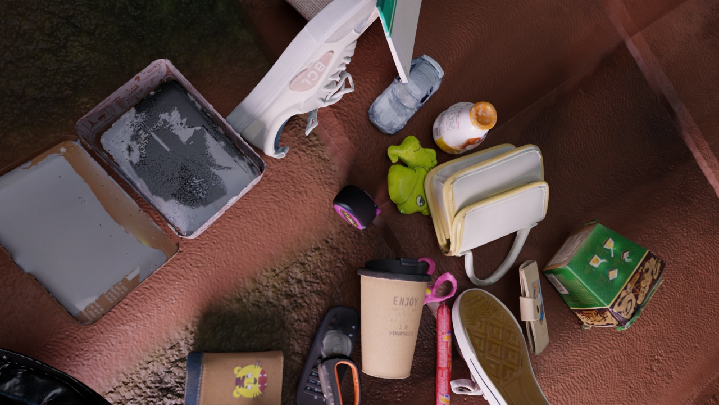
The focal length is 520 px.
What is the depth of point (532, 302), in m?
0.68
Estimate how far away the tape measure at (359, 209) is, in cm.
65.7
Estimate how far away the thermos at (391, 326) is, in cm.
63.8
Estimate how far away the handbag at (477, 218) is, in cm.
69.3
